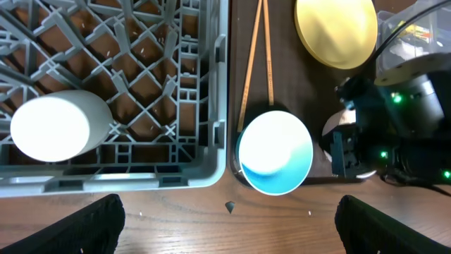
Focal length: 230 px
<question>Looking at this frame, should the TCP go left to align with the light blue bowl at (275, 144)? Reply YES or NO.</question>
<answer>NO</answer>
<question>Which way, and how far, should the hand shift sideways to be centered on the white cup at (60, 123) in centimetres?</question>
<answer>Left: 14.2 cm</answer>
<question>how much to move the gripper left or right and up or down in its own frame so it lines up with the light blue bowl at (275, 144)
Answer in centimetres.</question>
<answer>Right: 7.7 cm, then down: 11.5 cm</answer>
